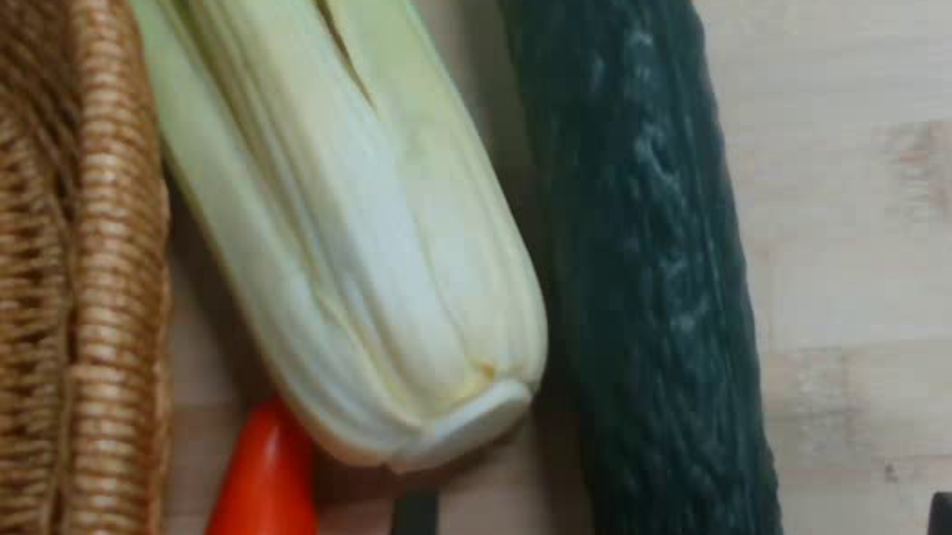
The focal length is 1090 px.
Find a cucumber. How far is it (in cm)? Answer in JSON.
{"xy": [604, 29], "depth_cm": 21.8}
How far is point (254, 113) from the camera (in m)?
0.22
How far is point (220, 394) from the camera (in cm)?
25.6
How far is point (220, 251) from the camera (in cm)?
22.7
